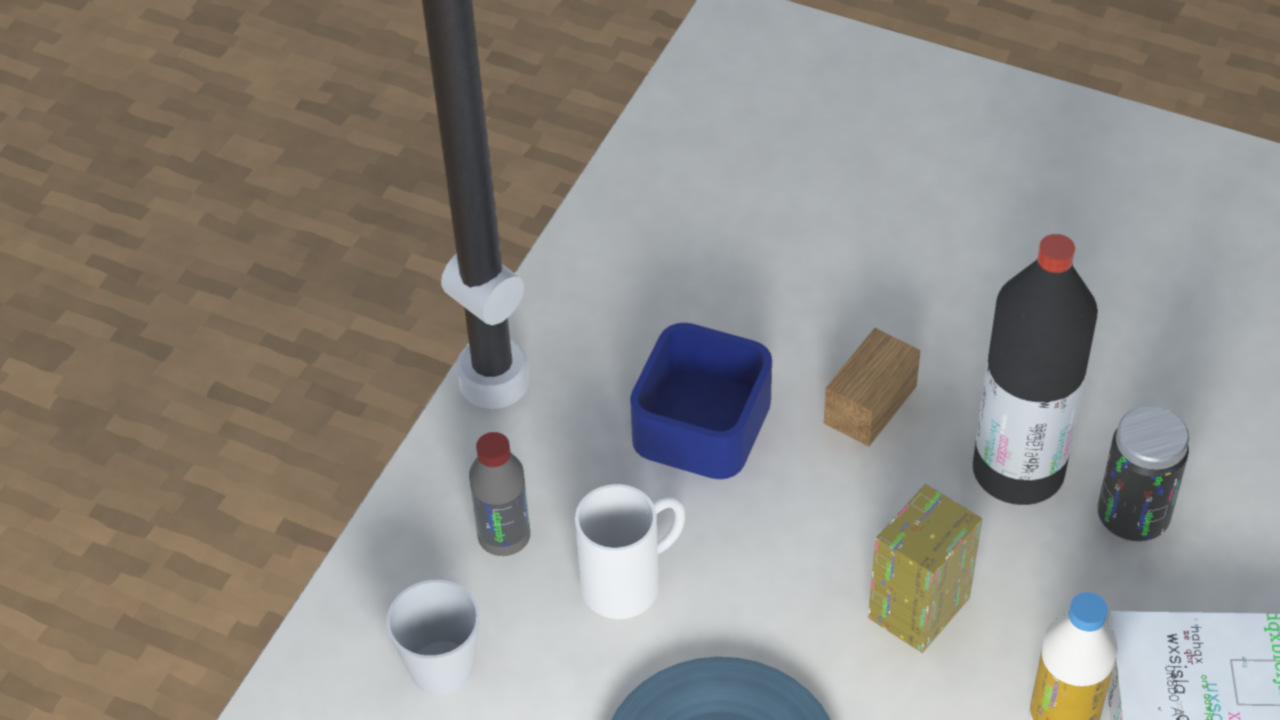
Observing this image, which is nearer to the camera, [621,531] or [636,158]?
[621,531]

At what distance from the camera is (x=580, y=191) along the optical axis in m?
2.382

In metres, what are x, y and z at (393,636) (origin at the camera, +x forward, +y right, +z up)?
(1.941, -0.213, -0.238)

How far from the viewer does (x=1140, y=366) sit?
221.2 centimetres

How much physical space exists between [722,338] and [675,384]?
0.252 ft

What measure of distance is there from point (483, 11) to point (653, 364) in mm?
1566

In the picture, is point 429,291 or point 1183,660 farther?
point 429,291

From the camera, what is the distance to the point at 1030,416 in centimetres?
200.7

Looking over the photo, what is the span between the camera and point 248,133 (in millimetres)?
3423

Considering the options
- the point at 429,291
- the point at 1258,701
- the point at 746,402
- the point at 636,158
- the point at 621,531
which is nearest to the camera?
the point at 1258,701

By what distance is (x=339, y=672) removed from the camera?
2013 mm

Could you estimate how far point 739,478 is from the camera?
7.014 ft

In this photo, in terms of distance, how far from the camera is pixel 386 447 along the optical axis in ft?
9.956

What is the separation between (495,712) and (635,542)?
0.205 m

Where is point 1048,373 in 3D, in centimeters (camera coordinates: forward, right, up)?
(195.9, 35.5, -1.2)

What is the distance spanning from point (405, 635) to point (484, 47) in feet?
5.602

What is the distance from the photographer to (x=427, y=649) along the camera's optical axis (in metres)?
2.021

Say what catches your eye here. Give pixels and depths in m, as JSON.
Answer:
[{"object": "block", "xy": [871, 386], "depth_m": 2.133}]
